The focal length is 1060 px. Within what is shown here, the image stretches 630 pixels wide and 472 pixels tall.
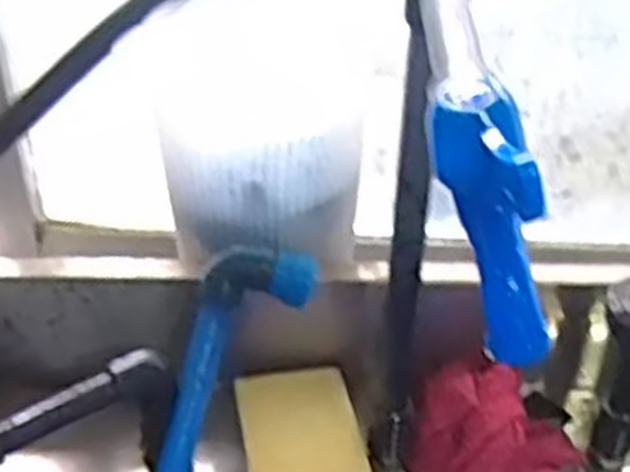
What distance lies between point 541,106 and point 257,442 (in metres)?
0.316

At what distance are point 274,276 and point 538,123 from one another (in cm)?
24.2

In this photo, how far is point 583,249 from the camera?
2.710 ft

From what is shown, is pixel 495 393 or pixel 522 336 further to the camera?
pixel 495 393

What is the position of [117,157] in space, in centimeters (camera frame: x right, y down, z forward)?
(-15.1, -6.0, 82.3)

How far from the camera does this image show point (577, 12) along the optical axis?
2.386ft

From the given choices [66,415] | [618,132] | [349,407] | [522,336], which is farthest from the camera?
[618,132]

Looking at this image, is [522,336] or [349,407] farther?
[349,407]

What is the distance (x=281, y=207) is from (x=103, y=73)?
191mm

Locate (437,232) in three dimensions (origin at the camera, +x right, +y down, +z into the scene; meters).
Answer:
(0.098, -0.002, 0.842)

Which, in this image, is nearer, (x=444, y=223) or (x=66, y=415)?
(x=66, y=415)

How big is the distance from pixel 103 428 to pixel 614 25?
536 millimetres

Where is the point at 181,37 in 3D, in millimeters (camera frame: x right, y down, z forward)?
(-84, -126, 678)

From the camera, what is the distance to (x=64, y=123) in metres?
0.804

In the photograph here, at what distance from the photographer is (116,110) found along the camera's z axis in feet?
2.630

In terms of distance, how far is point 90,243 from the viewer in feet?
2.796

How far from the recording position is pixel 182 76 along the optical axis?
676 mm

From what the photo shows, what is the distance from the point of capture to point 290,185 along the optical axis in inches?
26.26

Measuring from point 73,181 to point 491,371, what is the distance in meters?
0.357

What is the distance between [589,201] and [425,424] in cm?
24.2

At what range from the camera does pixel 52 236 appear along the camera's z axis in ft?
2.788

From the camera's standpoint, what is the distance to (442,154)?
324mm

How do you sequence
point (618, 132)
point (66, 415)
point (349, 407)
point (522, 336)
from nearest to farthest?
1. point (522, 336)
2. point (66, 415)
3. point (349, 407)
4. point (618, 132)
